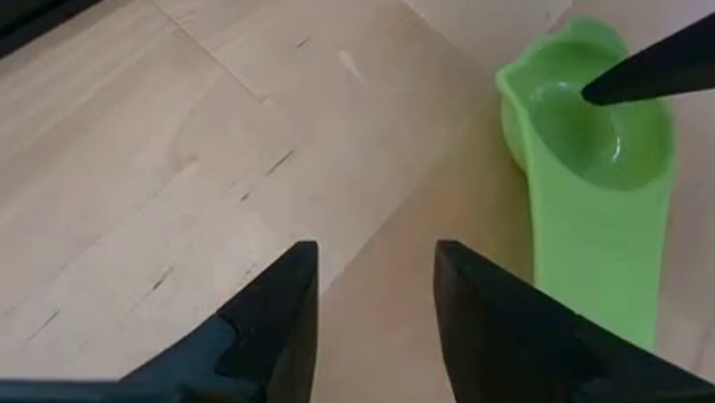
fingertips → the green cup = 102 mm
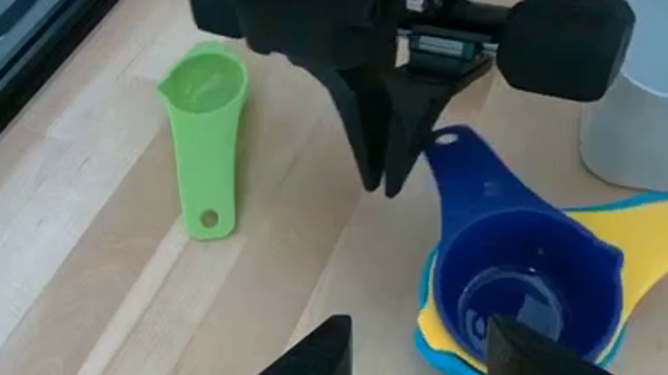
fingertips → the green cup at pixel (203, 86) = 297 mm
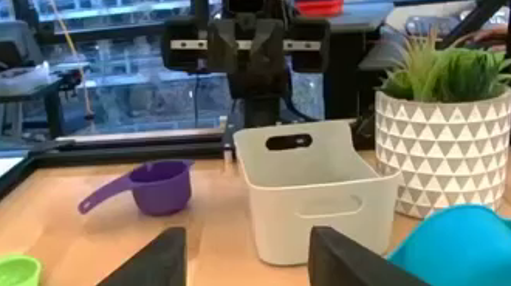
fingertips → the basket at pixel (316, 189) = 327 mm
